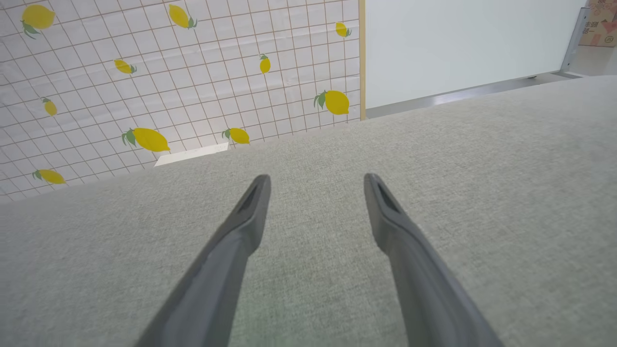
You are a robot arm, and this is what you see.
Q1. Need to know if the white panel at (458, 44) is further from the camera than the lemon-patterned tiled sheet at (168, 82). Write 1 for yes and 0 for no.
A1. 1

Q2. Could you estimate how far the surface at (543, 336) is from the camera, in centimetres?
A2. Approx. 8.0 centimetres

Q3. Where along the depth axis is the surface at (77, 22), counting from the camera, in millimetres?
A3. Approx. 523 millimetres

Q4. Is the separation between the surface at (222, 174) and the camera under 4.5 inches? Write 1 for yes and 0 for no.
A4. 0

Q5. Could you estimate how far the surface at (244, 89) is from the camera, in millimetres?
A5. Approx. 689 millimetres

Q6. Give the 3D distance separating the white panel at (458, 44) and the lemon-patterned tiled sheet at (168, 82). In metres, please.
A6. Approx. 1.065 metres

